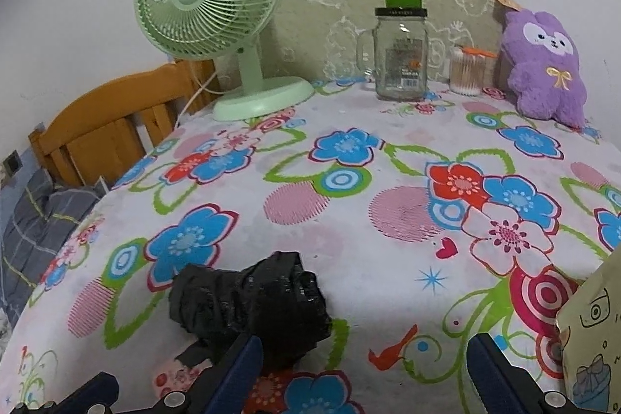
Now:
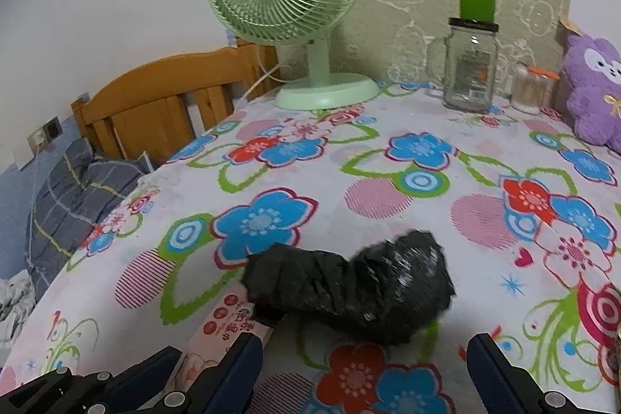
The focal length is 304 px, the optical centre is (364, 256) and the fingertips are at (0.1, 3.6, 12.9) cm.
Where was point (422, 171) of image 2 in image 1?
[344, 169]
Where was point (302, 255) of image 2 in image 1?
[205, 275]
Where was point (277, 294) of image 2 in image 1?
[181, 317]
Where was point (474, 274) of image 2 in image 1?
[390, 272]
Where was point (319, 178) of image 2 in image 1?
[243, 189]
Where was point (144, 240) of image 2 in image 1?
[90, 269]
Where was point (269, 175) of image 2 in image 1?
[198, 191]
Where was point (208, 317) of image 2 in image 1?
[141, 339]
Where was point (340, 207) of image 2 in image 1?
[258, 217]
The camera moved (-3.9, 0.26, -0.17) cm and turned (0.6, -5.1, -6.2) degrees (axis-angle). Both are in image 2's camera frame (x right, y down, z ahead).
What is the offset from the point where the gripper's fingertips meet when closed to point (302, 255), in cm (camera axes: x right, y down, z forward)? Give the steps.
Same point in image 1: (205, 275)
Lens distortion: too large to triangulate
Estimated depth ≈ 15.8 cm
Right of the camera = (x - centre x) × depth / focal length = (302 - 364) × 15.8 / 304 = -3.2 cm
Down from the camera = (y - centre y) × depth / focal length = (255 - 256) × 15.8 / 304 = -0.1 cm
From the fingertips = (right, down, depth) - fingertips = (-3.2, -0.1, 15.8) - (0.1, 3.6, 12.9) = (-3.3, -3.7, 2.9) cm
Between the fingers? no
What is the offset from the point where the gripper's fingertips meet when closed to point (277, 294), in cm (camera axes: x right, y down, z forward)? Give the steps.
Same point in image 1: (181, 317)
Lens distortion: too large to triangulate
Estimated depth ≈ 14.5 cm
Right of the camera ≈ -4.3 cm
Down from the camera ≈ 1.9 cm
From the fingertips = (right, down, depth) - fingertips = (-4.3, 1.9, 14.5) - (0.1, 3.6, 12.9) = (-4.4, -1.7, 1.6) cm
Between the fingers? no
